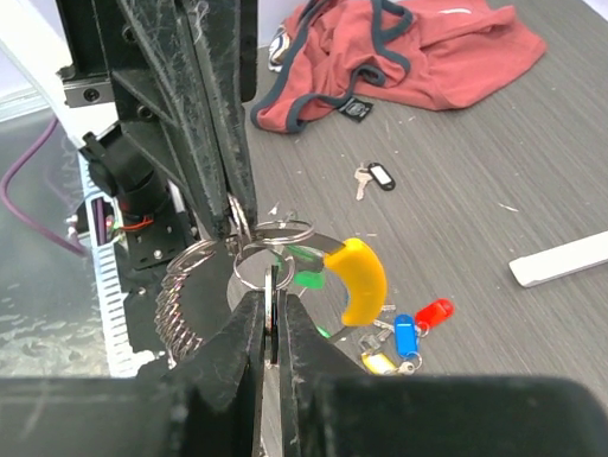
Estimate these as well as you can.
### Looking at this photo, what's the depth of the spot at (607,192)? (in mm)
Approximately 593 mm.

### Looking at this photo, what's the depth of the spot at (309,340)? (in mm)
Approximately 99 mm.

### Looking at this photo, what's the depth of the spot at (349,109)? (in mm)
Approximately 685 mm.

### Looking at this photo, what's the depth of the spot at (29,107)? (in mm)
Approximately 725 mm.

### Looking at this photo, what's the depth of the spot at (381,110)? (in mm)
Approximately 687 mm.

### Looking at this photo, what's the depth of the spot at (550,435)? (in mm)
Approximately 32 mm.

